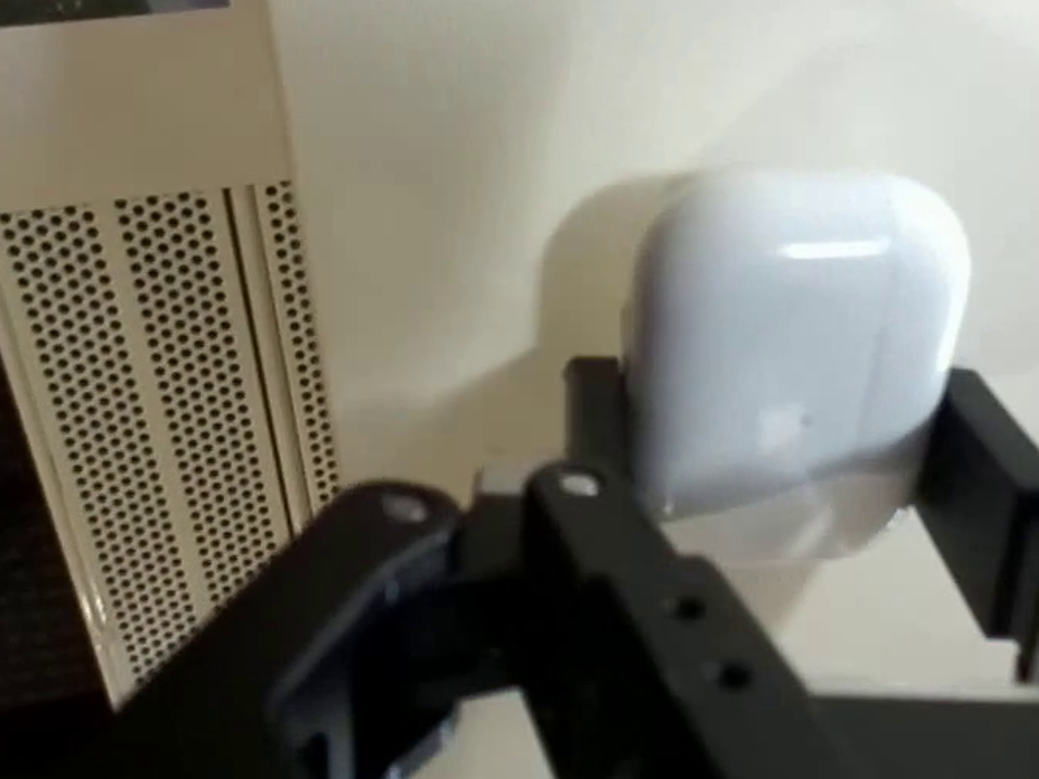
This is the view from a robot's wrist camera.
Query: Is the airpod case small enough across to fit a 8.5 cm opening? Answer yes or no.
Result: yes
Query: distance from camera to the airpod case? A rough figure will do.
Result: 15 cm
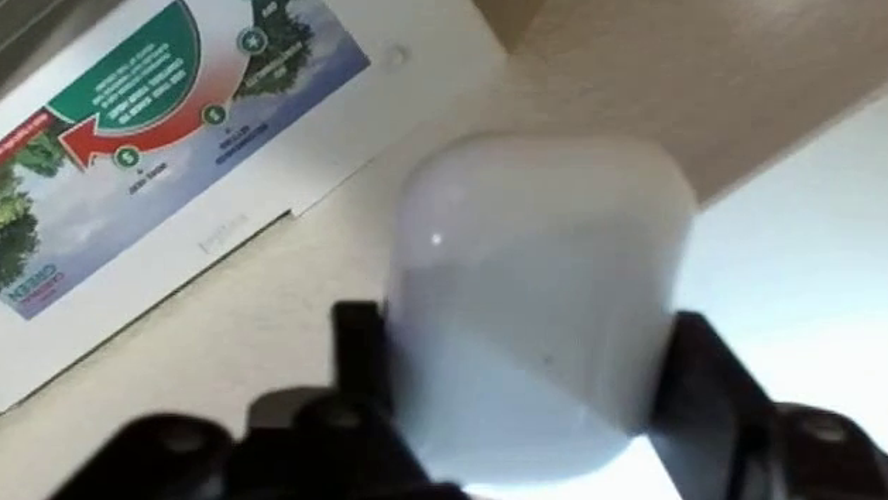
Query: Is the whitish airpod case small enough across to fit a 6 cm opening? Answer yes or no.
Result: yes
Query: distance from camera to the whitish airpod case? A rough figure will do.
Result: 15 cm
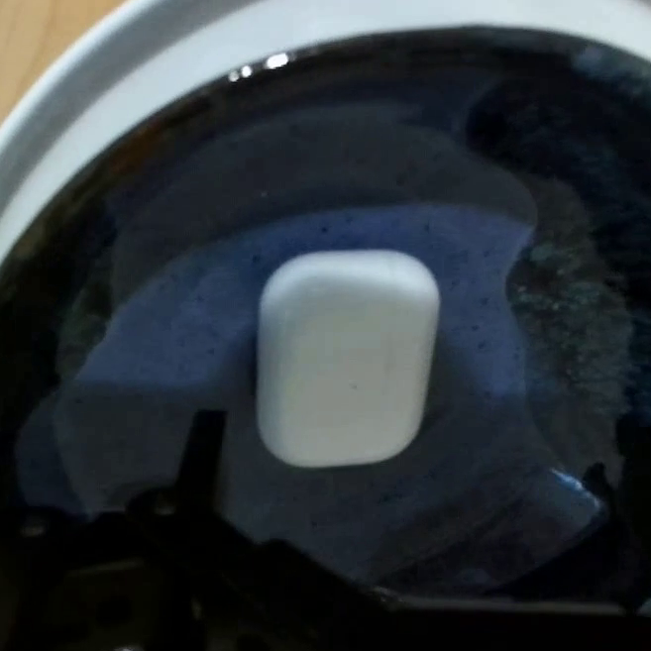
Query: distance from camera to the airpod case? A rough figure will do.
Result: 18 cm
